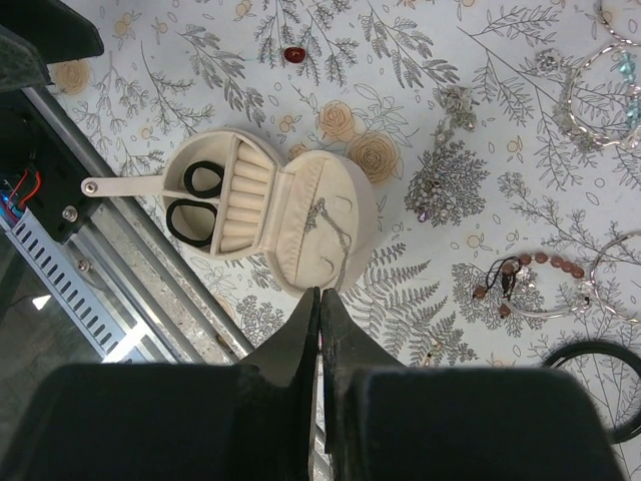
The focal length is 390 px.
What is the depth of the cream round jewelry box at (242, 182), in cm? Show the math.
Physical size ~ 9.5 cm
Edge pixels: (210, 257), (260, 141)
Size in the image = sqrt((260 - 210)**2 + (257 - 141)**2) = 126 px
Distance from the camera = focal length * physical size / size in the image = 390 * 9.5 / 126 = 29.4 cm
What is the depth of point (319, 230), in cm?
26.9
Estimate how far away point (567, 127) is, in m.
0.267
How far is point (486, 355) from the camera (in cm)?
29.7
